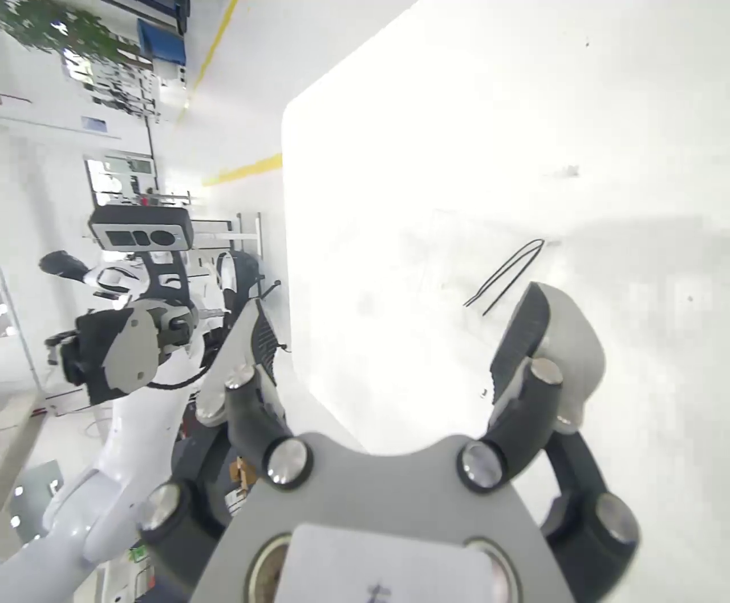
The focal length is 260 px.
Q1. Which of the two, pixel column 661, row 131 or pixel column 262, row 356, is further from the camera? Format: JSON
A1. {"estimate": "pixel column 661, row 131"}

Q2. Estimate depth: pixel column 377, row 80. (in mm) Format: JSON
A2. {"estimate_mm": 309}

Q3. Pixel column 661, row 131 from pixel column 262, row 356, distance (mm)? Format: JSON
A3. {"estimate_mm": 242}

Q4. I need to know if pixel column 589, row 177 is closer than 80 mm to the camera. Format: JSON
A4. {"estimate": false}

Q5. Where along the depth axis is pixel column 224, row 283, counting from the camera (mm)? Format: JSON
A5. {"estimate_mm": 2695}

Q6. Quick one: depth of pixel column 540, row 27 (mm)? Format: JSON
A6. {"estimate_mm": 184}

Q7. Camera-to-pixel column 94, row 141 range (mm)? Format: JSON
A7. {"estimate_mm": 4598}

